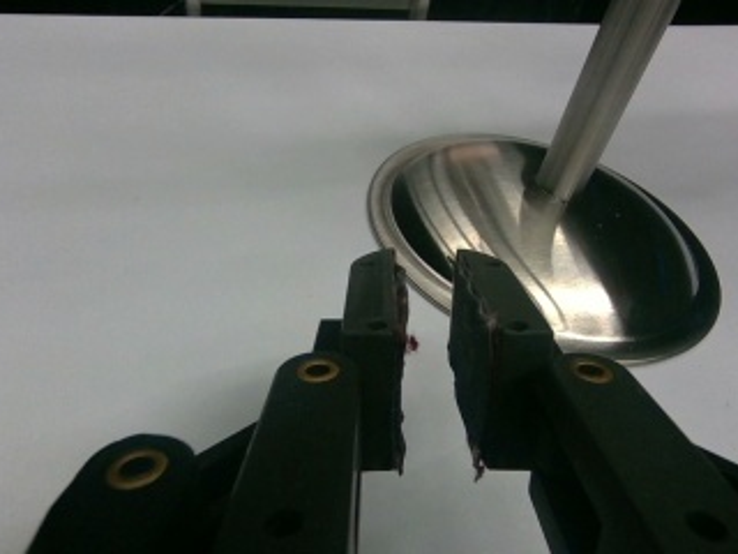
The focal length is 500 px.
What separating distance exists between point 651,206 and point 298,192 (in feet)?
0.529

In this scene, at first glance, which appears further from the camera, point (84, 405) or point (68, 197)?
point (68, 197)

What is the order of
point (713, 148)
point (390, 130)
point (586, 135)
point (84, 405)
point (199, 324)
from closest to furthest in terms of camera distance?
point (84, 405) → point (199, 324) → point (586, 135) → point (390, 130) → point (713, 148)

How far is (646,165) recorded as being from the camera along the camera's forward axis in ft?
0.893

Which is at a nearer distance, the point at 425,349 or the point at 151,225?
the point at 425,349

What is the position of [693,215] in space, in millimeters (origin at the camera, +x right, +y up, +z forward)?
(158, 30, 240)

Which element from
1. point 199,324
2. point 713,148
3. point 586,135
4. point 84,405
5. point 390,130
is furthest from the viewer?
point 713,148

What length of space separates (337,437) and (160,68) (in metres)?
0.275

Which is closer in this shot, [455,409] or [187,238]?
[455,409]

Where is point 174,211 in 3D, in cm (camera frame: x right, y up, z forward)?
(-7.3, 2.5, 18.9)

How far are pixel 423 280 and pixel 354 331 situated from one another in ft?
0.325

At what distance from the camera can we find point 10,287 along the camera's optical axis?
15.3cm

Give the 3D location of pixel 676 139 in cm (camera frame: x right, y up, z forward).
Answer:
(19.1, 8.5, 30.4)

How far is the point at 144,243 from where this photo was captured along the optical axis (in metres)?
0.174

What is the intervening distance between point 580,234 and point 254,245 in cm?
13.0

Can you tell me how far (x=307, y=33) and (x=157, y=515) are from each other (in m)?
0.349

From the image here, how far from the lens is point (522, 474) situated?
0.126 m

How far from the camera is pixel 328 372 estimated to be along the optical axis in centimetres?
7.6

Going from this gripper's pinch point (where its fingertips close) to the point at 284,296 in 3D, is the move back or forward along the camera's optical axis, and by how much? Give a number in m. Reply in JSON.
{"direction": "forward", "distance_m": 0.054}

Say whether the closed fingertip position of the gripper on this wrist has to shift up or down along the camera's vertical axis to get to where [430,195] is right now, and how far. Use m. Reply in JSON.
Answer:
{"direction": "up", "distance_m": 0.037}

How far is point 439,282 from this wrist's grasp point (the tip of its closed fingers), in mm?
65

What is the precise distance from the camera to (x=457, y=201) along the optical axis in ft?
0.683

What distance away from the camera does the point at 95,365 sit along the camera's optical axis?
0.137 meters

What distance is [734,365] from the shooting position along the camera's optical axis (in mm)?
170

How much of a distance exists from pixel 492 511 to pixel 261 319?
85 mm

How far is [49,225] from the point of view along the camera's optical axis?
0.572 ft

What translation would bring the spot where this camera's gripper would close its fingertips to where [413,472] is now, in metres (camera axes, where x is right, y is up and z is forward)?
(0.000, -0.048, 0.016)
